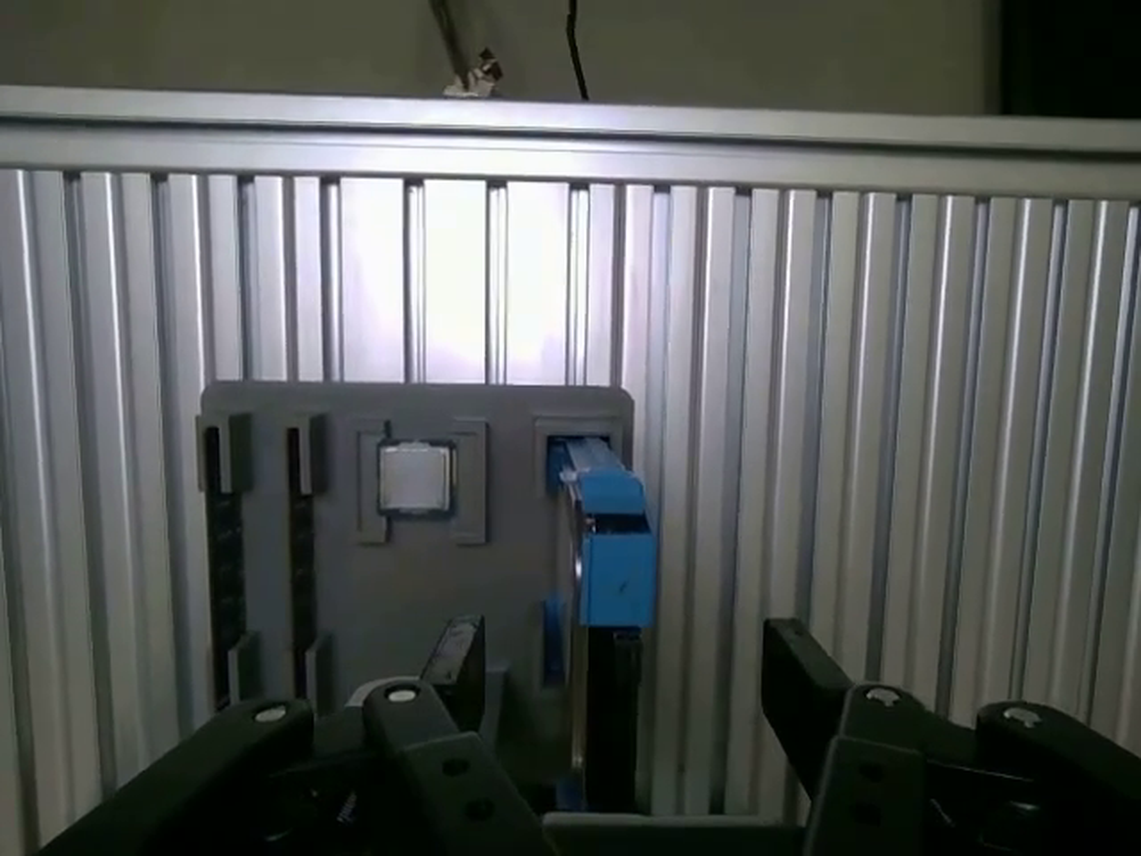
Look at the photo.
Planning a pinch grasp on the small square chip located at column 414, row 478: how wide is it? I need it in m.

About 0.033 m.

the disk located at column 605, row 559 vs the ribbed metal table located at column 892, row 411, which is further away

The ribbed metal table.

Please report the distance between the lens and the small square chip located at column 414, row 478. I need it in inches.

About 12.9 in.

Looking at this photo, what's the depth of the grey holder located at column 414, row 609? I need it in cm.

About 34.6 cm.

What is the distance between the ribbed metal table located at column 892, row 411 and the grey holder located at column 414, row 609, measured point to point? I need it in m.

About 0.260 m.

